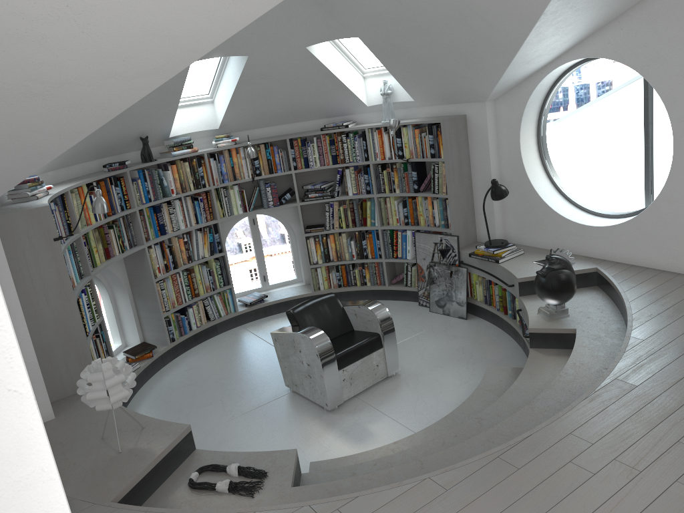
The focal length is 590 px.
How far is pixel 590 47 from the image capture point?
16.1 feet

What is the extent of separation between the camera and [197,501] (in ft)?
10.5

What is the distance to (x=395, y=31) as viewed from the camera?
492 cm

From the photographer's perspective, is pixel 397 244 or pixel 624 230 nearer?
pixel 624 230

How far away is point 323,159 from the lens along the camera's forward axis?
674cm

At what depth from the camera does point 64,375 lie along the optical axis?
13.8ft

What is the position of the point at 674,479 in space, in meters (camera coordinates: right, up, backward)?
(1.47, -1.06, -2.61)

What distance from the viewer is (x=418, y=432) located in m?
4.09

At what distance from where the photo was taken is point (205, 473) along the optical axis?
3.43 metres

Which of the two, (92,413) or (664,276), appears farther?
(664,276)

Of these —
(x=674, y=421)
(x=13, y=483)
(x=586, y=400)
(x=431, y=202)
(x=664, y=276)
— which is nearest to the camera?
(x=13, y=483)

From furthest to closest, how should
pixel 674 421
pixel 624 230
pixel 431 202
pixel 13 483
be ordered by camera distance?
1. pixel 431 202
2. pixel 624 230
3. pixel 674 421
4. pixel 13 483

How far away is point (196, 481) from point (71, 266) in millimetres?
2302

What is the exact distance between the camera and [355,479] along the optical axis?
3183mm

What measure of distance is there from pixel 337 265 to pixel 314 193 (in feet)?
3.00

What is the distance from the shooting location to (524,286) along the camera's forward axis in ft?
17.1

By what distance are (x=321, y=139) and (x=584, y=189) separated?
19173mm

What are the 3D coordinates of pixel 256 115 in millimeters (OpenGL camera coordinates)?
(-962, 1377, -6635)

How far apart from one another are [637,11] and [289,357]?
3904mm

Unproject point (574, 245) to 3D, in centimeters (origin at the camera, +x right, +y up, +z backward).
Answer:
(218, -6, -556)

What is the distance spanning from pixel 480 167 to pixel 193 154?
3.02 meters

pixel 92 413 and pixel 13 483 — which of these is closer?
pixel 13 483

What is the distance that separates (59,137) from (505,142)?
4.23m
